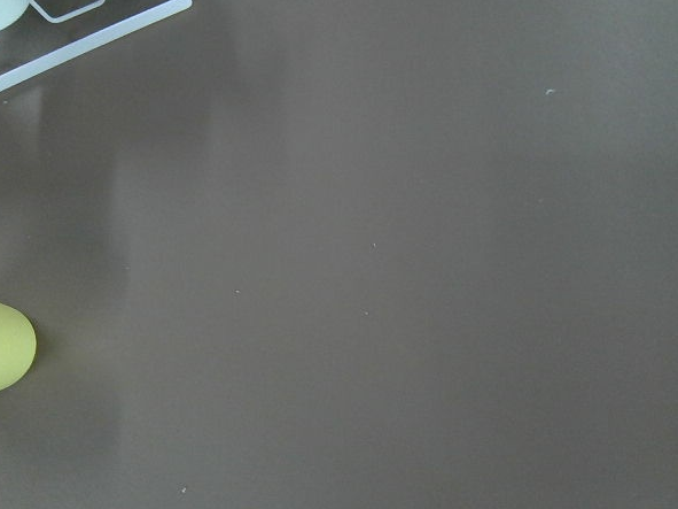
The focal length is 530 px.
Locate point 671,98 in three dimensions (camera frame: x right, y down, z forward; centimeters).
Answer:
(25.6, -12.0, 41.2)

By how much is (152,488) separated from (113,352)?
0.093m

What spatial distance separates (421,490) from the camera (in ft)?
1.169

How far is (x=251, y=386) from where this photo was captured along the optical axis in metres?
0.360

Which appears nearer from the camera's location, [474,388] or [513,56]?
[474,388]

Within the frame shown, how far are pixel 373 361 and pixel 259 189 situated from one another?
14.5cm

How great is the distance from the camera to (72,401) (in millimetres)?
352

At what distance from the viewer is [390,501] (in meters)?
0.354

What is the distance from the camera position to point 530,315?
14.92 inches

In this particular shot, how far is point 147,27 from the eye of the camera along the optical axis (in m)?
0.394

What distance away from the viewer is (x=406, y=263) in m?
0.380

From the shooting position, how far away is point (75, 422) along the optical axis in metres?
0.350

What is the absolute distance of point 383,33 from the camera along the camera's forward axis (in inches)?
15.96

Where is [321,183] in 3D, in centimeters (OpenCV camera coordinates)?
(-1.2, -5.1, 38.5)

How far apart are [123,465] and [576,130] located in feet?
1.308

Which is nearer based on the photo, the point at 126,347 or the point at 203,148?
the point at 126,347

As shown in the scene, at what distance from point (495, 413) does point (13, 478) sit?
322 millimetres

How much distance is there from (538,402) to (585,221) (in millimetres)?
135

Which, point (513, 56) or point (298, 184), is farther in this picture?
point (513, 56)

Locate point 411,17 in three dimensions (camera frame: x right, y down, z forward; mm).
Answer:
(55, -181, 409)

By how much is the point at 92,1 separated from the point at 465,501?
0.442 m
